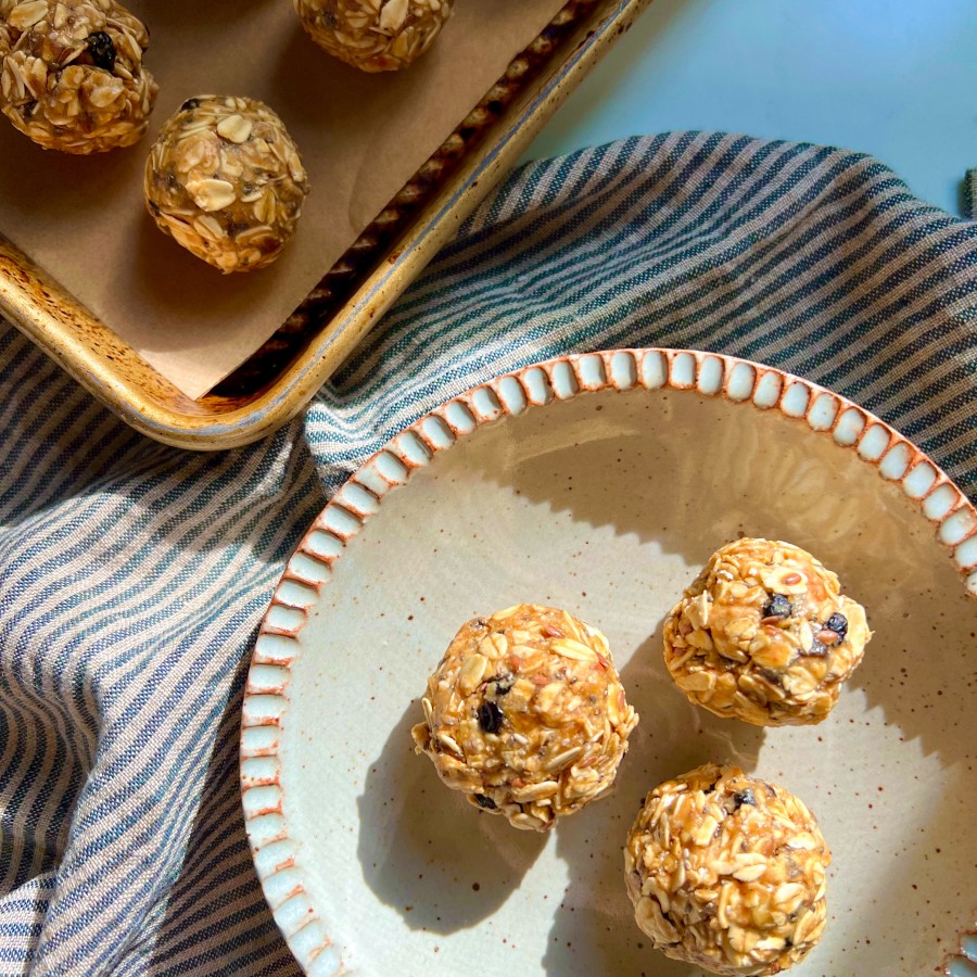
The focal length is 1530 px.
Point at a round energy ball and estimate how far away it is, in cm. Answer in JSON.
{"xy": [527, 714], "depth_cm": 27.7}
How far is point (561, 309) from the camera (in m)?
0.326
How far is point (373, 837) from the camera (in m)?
0.308
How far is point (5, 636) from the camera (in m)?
0.319
